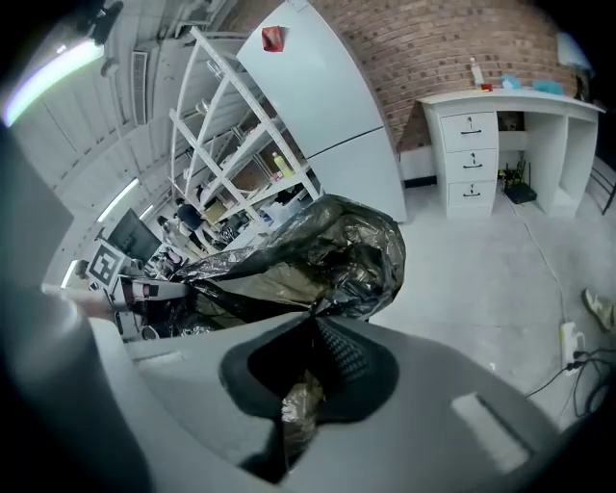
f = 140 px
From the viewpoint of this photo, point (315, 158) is 90cm away.
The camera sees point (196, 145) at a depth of 120cm.
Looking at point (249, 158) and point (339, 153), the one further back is point (249, 158).
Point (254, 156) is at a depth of 182cm.
